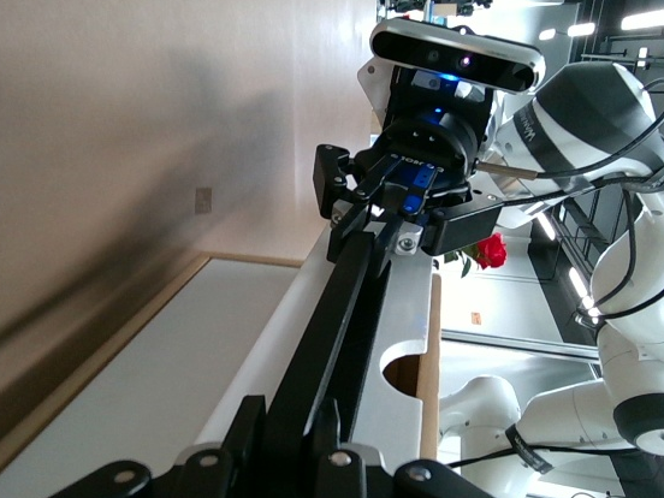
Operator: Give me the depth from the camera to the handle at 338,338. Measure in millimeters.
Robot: Close to 175 mm.
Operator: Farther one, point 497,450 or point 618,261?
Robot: Point 497,450, I'd say.
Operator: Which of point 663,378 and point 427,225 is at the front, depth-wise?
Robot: That's point 427,225.
